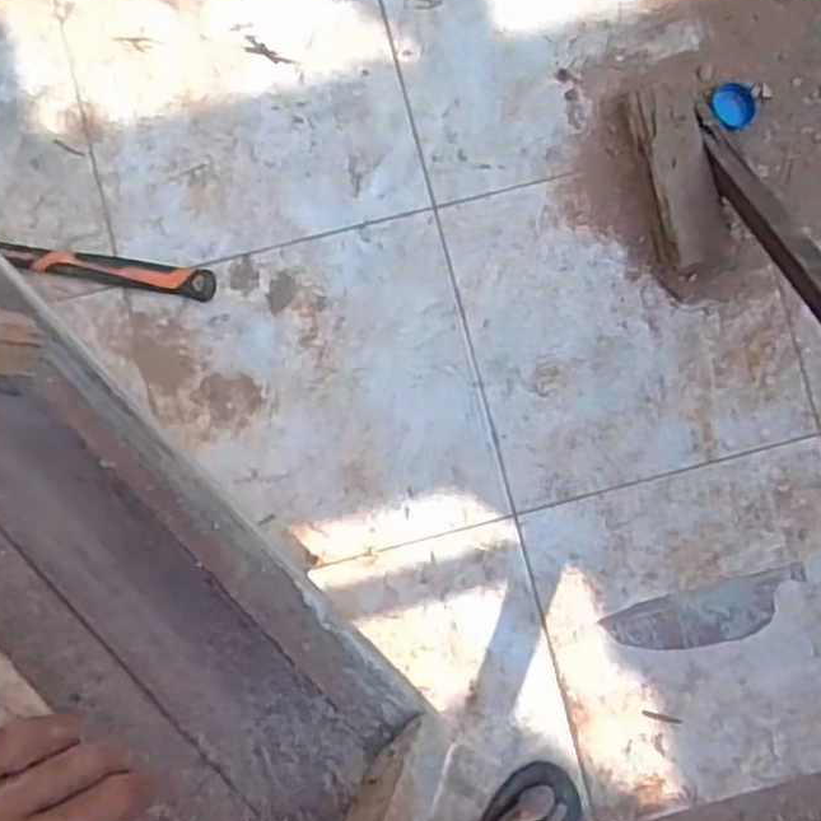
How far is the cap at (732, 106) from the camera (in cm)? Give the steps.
Opposite edges: (732, 81), (732, 131)
Real span ≈ 6.0 cm
Span in pixels = 131 - 81 = 50 px
Focal length ≈ 800 px
Distance = focal length · real span / span in pixels = 800 · 6.0 / 50 = 96.0 cm
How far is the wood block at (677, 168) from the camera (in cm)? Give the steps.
Opposite edges: (654, 85), (703, 270)
Real span ≈ 22.8 cm
Span in pixels = √((703 - 654)² + (270 - 85)²) = 191 px
Distance = focal length · real span / span in pixels = 800 · 22.8 / 191 = 95.5 cm
